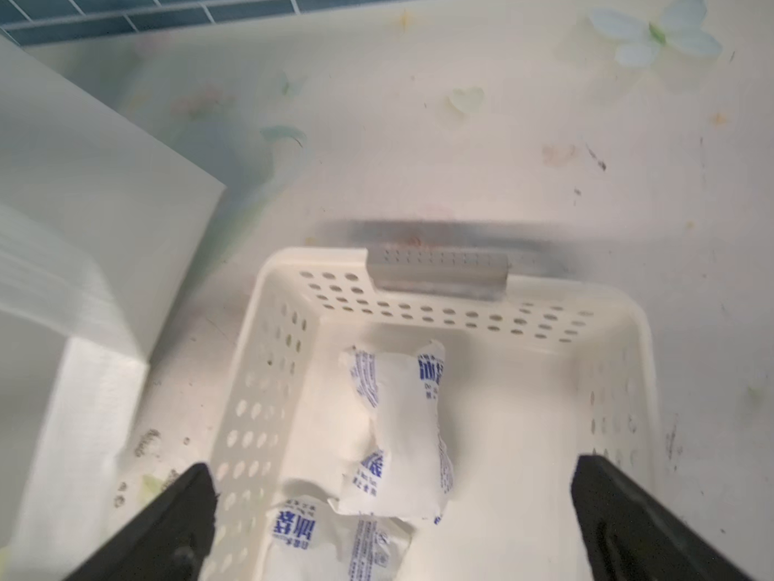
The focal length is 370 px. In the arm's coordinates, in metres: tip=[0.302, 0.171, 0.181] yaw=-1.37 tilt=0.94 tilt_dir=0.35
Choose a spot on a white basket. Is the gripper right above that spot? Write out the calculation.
White basket: at (549, 393)
Spot straight below the gripper: (435, 468)
Error right in the picture ~ 0.078 m
Error up in the picture ~ 0.043 m
Picture right, in the arm's axes = (cos(yaw), sin(yaw)) = (cos(-1.37), sin(-1.37)) = (0.199, -0.980)
Picture up, in the arm's axes = (-sin(yaw), cos(yaw)) = (0.980, 0.199)
Move = error right * picture right + error up * picture up = 0.078 * (0.199, -0.980) + 0.043 * (0.980, 0.199) = (0.058, -0.068) m
Goal = tip + move = (0.302, 0.171) + (0.058, -0.068) = (0.360, 0.103) m
Length of the move = sqrt(0.058**2 + (-0.068)**2) = 0.089 m
Lined up (within 0.02 m)? 0.089 >= 0.02, so no
